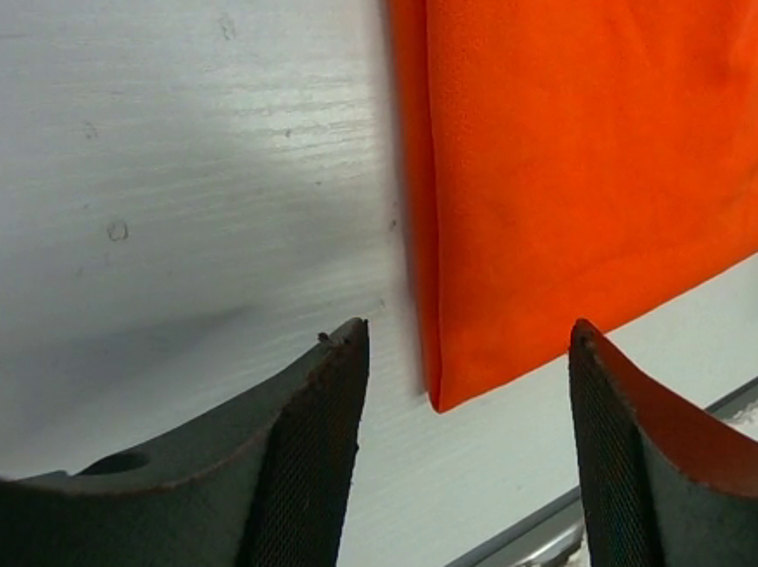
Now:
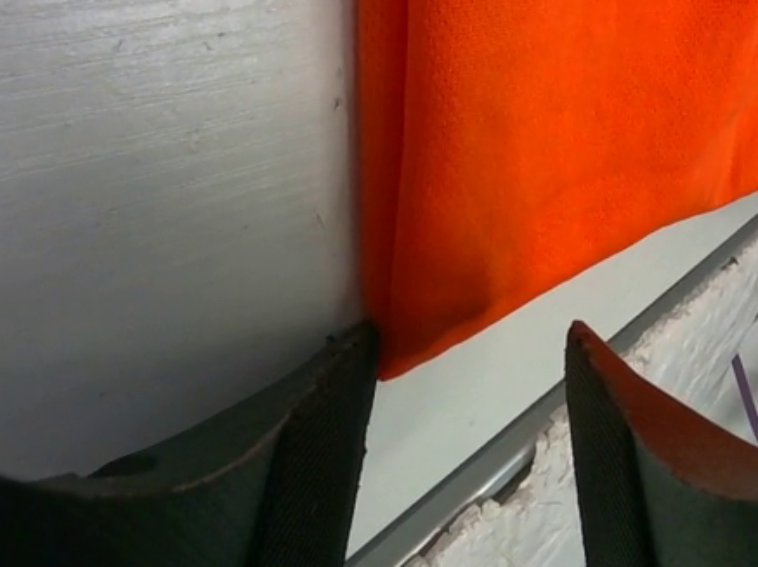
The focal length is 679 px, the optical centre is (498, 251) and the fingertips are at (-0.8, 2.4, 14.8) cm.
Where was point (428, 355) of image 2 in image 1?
[469, 394]
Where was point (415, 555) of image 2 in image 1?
out of view
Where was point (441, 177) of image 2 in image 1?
[464, 256]
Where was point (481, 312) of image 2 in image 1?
[516, 361]
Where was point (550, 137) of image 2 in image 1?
[565, 227]
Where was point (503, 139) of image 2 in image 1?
[518, 228]
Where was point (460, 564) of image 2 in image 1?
out of view
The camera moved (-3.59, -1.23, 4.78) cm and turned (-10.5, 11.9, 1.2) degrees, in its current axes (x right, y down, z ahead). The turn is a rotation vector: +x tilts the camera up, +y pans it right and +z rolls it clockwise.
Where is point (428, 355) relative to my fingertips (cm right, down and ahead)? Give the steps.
Match in image 1: (469, 394)
Lens distortion: small
Corrected for the turn = (469, 394) rotated by (10.5, -11.9, -1.2) degrees = (328, 272)
Shift in x = 328 - 428 = -100 px
Pixels from centre = 328 - 498 = -170 px
Depth = (focal length * move right - pixels from centre * move ahead) / shift = (679 * (-3.59) - (-170) * 4.78) / (-100) = (-2437.61 - (-812.6)) / (-100) = -1625.01 / (-100) = 16.3 cm
Right of the camera = (x - centre x) * depth / focal length = (428 - 498) * 16.3 / 679 = -1.7 cm
Down from the camera = (y - centre y) * depth / focal length = (355 - 251) * 16.3 / 679 = 2.5 cm
From the fingertips = (right, down, depth) - fingertips = (-1.7, 2.5, 16.3) - (-0.8, 2.4, 14.8) = (-0.9, 0.1, 1.5) cm
Would closing now pinch that exact spot? maybe
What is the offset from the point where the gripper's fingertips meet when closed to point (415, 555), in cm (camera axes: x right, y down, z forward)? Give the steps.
Match in image 1: out of view, so can't triangulate
Estimated depth ~ 20.8 cm
Right of the camera = (x - centre x) * depth / focal length = (415 - 498) * 20.8 / 679 = -2.5 cm
Down from the camera = (y - centre y) * depth / focal length = (555 - 251) * 20.8 / 679 = 9.3 cm
From the fingertips = (right, down, depth) - fingertips = (-2.5, 9.3, 20.8) - (-0.8, 2.4, 14.8) = (-1.7, 6.9, 6.0) cm
Would closing now pinch that exact spot? no
